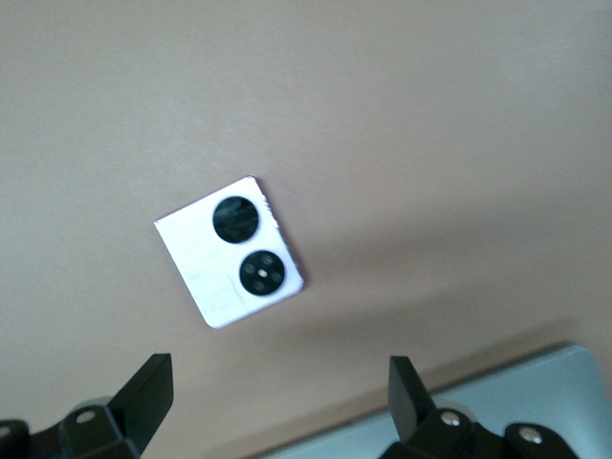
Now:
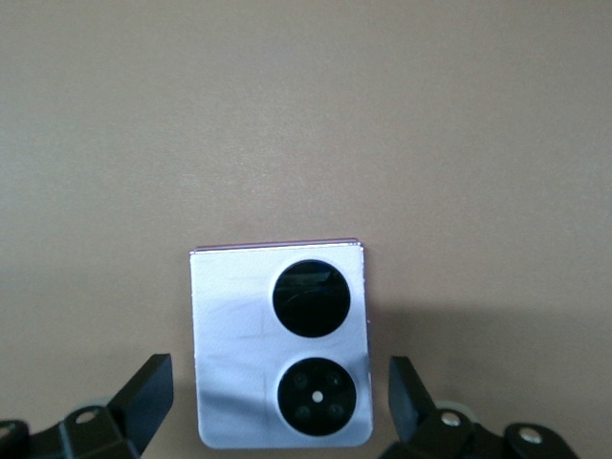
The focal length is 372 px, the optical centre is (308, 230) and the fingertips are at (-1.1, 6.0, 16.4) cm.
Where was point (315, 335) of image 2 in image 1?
[246, 239]
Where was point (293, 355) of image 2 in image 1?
[239, 255]
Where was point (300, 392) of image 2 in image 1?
[252, 274]
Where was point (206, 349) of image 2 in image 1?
[189, 275]
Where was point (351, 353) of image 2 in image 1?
[271, 241]
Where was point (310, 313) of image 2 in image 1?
[239, 228]
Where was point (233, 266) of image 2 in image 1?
[183, 219]
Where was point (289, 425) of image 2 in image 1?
[253, 295]
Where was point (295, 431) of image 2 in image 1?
[259, 297]
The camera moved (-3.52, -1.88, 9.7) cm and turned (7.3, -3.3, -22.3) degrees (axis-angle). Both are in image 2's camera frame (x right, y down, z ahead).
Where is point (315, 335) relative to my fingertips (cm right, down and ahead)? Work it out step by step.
In image 1: (246, 239)
Lens distortion: small
Corrected for the turn = (246, 239) rotated by (-7.3, 3.3, 22.3) degrees = (259, 265)
Disparity in y = 265 - 335 = -70 px
Pixels from centre = 265 - 230 = 35 px
Depth = (focal length * move down - pixels from centre * move ahead) / disparity = (372 * (-1.88) - 35 * 9.7) / (-70) = (-699.36 - 339.5) / (-70) = -1038.86 / (-70) = 14.8 cm
Right of the camera = (x - centre x) * depth / focal length = (315 - 308) * 14.8 / 372 = 0.3 cm
Down from the camera = (y - centre y) * depth / focal length = (335 - 230) * 14.8 / 372 = 4.2 cm
Offset = (right, down, depth) - fingertips = (0.3, 4.2, 14.8) - (-1.1, 6.0, 16.4) = (1.4, -1.8, -1.6) cm
Would the fingertips close on that exact spot? no
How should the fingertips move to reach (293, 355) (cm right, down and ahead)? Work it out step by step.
In image 1: (239, 255)
Lens distortion: small
Corrected for the turn = (239, 255) rotated by (-7.3, 3.3, 22.3) degrees = (246, 277)
Disparity in y = 277 - 355 = -78 px
Pixels from centre = 277 - 230 = 47 px
Depth = (focal length * move down - pixels from centre * move ahead) / disparity = (372 * (-1.88) - 47 * 9.7) / (-78) = (-699.36 - 455.9) / (-78) = -1155.26 / (-78) = 14.8 cm
Right of the camera = (x - centre x) * depth / focal length = (293 - 308) * 14.8 / 372 = -0.6 cm
Down from the camera = (y - centre y) * depth / focal length = (355 - 230) * 14.8 / 372 = 5.0 cm
Offset = (right, down, depth) - fingertips = (-0.6, 5.0, 14.8) - (-1.1, 6.0, 16.4) = (0.5, -1.0, -1.6) cm
Would the fingertips close on that exact spot? maybe
